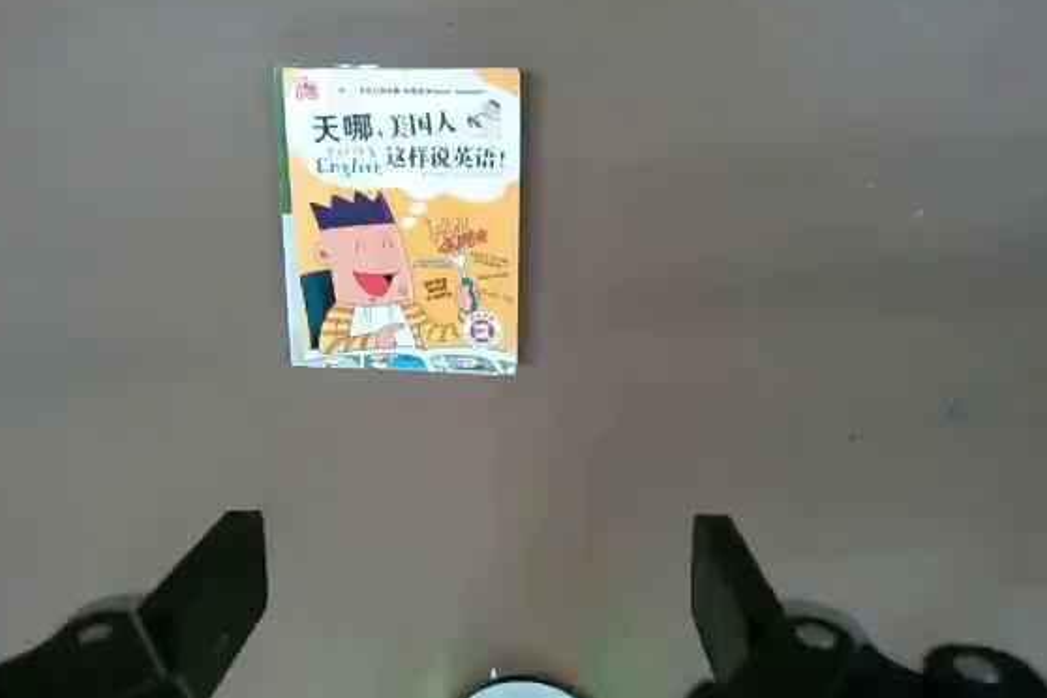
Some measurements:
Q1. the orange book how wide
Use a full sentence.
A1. Edge to edge, the orange book spans 186 mm.

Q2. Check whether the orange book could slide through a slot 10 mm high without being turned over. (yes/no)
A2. no

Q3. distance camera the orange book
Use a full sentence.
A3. The picture puts the orange book at a depth of 556 mm.

